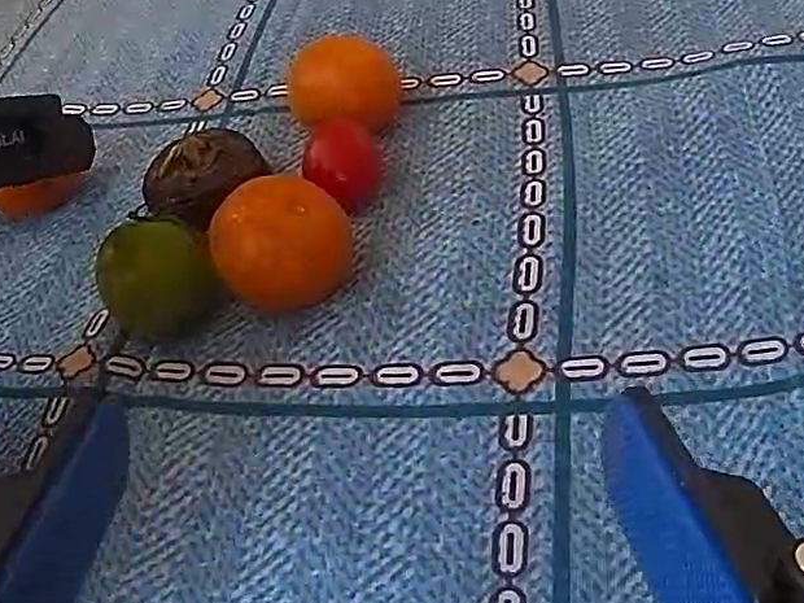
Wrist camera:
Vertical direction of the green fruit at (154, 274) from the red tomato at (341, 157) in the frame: down
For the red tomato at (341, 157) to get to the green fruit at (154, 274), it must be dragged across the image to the left.
